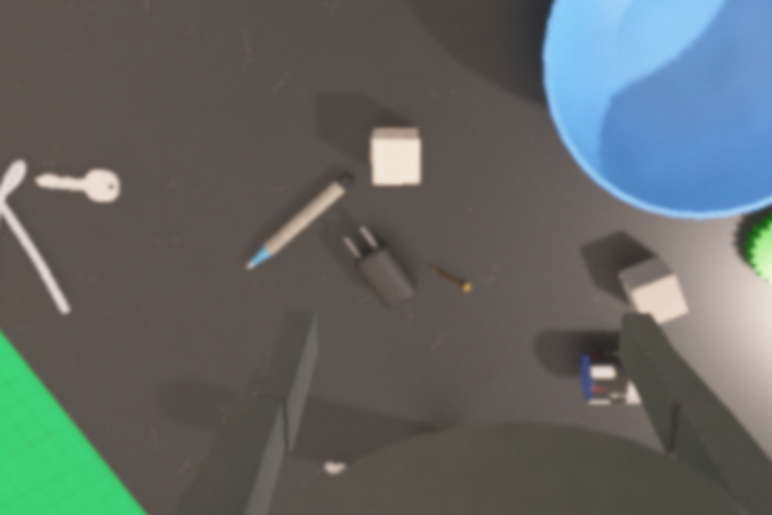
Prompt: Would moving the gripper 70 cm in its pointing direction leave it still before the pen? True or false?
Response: False.

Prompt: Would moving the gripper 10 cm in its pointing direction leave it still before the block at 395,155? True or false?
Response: True.

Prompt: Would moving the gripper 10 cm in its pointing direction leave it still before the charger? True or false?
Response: True.

